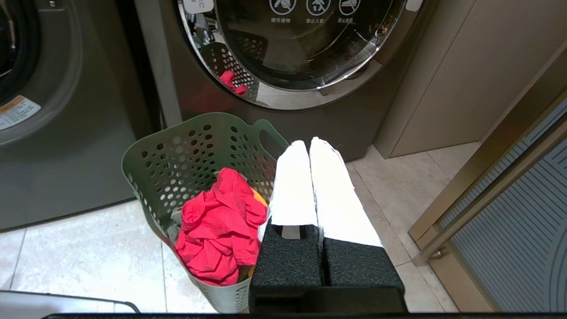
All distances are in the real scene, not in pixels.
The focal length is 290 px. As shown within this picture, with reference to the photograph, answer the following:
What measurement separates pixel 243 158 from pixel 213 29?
1.067 ft

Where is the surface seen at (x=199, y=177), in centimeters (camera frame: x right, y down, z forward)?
(-23.9, 4.9, 79.8)

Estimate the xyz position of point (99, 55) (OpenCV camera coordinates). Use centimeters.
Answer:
(-35.5, -20.0, 54.0)

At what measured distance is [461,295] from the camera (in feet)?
2.511

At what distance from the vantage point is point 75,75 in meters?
0.546

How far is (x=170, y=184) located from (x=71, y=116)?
26.2cm

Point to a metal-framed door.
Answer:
[510,186]

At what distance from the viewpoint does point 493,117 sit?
116.0 cm

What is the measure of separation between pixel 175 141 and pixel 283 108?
0.275 m

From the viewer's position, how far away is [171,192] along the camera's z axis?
75.9 cm

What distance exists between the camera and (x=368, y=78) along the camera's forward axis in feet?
2.505

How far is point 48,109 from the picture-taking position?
1.883 feet

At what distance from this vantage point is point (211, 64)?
0.588m

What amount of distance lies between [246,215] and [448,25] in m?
0.709

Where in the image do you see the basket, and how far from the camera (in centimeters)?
(177, 150), 69.5 centimeters

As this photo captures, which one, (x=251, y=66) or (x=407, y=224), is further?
(x=407, y=224)

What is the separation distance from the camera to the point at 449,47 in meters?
0.775

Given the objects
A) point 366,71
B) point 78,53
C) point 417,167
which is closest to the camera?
point 78,53

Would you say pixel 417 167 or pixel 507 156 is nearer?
pixel 507 156
